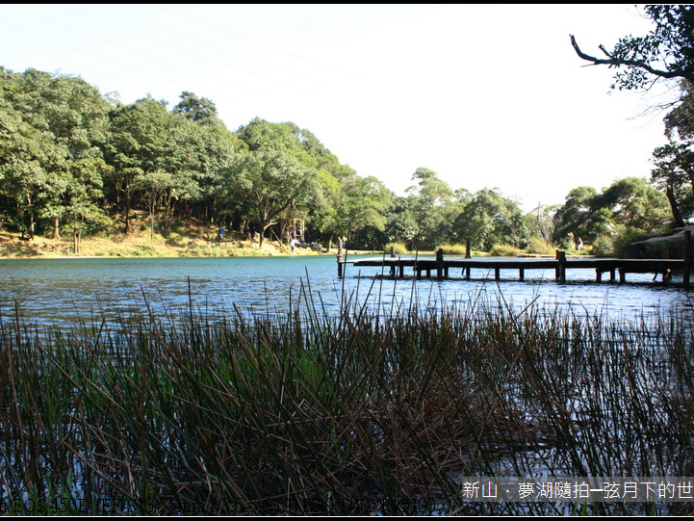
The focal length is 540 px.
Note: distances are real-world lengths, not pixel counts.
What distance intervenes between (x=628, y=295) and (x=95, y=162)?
2785 cm

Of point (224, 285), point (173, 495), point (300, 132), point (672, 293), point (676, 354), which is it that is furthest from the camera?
point (300, 132)

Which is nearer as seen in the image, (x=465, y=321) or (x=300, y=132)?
(x=465, y=321)

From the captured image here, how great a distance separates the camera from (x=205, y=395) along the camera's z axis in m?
1.88

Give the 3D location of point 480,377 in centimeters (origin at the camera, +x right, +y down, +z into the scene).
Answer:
(67, 58, 269)

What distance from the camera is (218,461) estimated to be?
153 cm

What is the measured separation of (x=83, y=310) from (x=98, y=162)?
2491 cm

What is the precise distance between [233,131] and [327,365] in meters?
50.0

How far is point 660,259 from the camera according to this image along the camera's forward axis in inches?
528

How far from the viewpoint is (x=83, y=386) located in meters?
2.00

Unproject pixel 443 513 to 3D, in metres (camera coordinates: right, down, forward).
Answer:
(0.31, 0.80, 1.70)

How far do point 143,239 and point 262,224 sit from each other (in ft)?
24.4

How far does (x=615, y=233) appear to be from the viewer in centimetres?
2508

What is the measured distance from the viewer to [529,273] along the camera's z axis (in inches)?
727

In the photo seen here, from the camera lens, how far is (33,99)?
27.7 meters

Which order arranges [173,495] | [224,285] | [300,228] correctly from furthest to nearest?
[300,228] → [224,285] → [173,495]

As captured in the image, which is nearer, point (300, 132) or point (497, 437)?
point (497, 437)

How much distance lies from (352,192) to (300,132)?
59.3ft

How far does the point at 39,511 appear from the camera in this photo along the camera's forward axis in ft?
5.38

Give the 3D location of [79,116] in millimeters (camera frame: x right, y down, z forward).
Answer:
(-14325, -7729, 28529)

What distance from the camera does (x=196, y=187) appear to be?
1285 inches

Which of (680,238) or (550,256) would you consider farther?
(550,256)

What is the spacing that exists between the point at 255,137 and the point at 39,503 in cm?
4260
